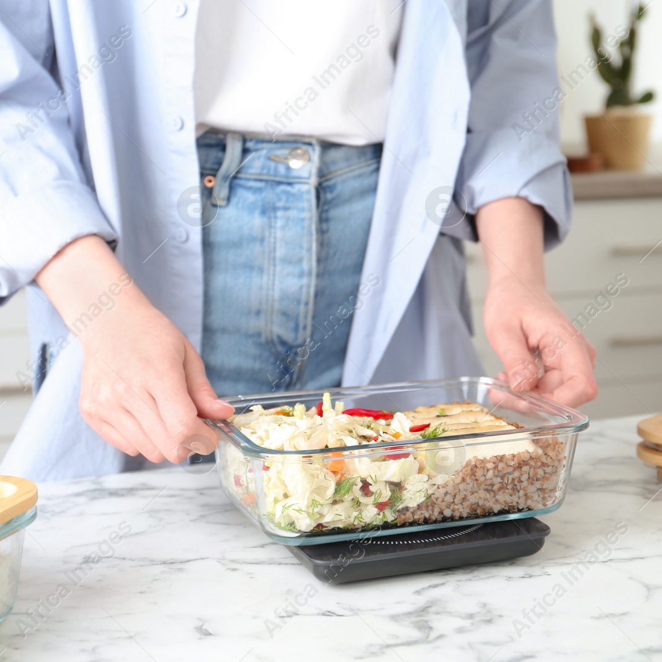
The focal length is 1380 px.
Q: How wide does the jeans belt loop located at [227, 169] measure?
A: 0.013 metres.
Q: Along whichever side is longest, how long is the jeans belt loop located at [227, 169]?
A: 0.057 metres.
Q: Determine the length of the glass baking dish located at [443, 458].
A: 0.210 metres.
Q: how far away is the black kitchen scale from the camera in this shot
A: 0.804 metres.
